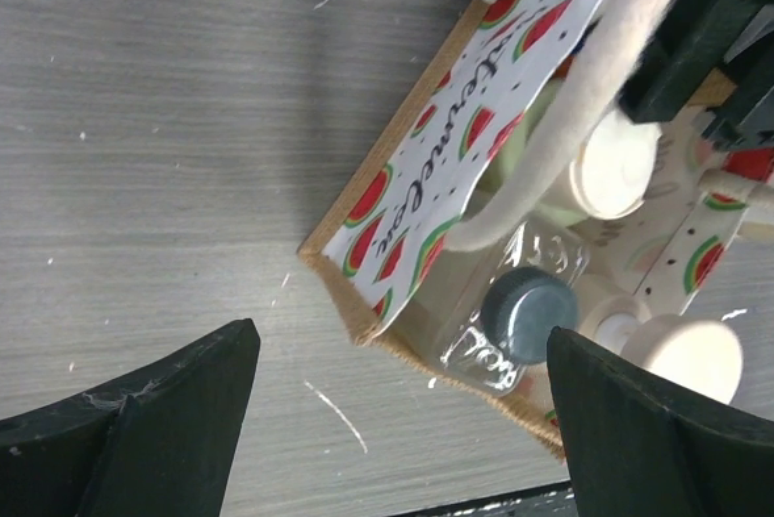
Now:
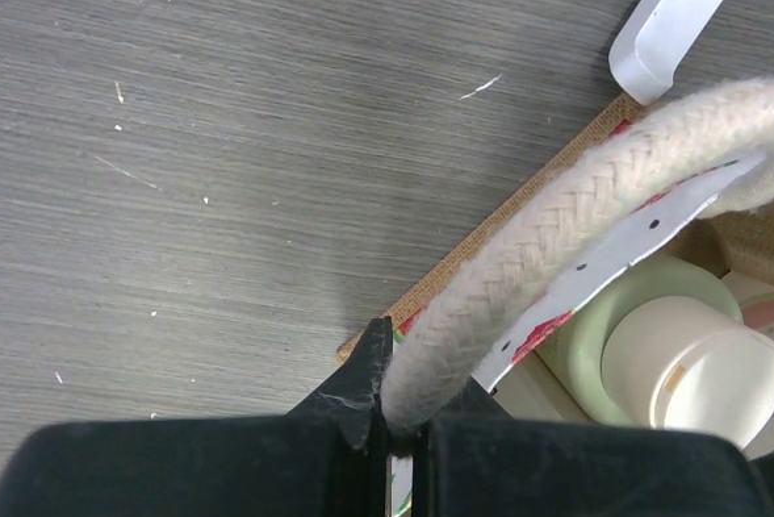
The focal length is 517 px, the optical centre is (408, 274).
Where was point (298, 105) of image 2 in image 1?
[159, 30]
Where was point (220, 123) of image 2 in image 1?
[80, 55]
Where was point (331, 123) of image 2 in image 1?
[196, 44]
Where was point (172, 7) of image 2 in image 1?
out of view
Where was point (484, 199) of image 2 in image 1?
[353, 101]
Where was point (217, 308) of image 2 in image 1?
[117, 245]
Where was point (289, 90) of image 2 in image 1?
[146, 15]
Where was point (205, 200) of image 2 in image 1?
[82, 137]
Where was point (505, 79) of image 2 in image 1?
out of view
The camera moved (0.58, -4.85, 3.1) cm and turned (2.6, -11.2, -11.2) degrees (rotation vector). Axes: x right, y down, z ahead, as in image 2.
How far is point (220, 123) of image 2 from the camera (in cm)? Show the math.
Same point in image 1: (80, 55)
Lens distortion: small
With the camera's turn undone = (80, 55) rotated by (-2.6, 11.2, 11.2) degrees = (251, 56)
Shift in y = 56 - 123 = -67 px
Pixels from centre = 56 - 274 = -218 px
Depth = (focal length × move down - pixels from centre × move ahead) / shift = (517 × (-4.85) - (-218) × 3.1) / (-67) = (-2507.45 - (-675.8)) / (-67) = -1831.65 / (-67) = 27.3 cm
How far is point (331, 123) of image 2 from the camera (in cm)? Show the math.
Same point in image 1: (196, 44)
Lens distortion: small
With the camera's turn undone = (196, 44) rotated by (-2.6, 11.2, 11.2) degrees = (351, 57)
Shift in y = 57 - 123 = -66 px
Pixels from centre = 57 - 274 = -217 px
Depth = (focal length × move down - pixels from centre × move ahead) / shift = (517 × (-4.85) - (-217) × 3.1) / (-66) = (-2507.45 - (-672.7)) / (-66) = -1834.75 / (-66) = 27.8 cm
